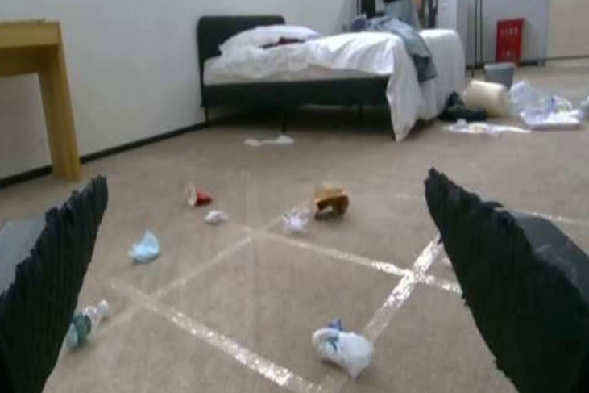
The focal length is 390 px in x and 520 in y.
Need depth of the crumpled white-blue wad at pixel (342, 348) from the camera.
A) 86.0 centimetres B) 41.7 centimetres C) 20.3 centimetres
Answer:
A)
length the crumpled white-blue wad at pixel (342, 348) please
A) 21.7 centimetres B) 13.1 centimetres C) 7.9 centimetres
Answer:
B)
